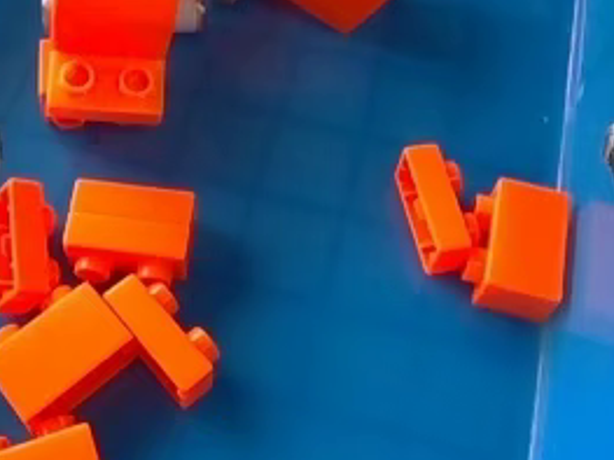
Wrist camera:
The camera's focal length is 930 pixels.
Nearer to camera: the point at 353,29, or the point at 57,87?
the point at 57,87
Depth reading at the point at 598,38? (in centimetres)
24.6 cm
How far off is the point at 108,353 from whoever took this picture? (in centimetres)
19.8 cm
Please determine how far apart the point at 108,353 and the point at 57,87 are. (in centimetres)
6.5 cm
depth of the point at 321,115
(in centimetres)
24.6 cm
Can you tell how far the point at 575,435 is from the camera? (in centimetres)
19.5 cm
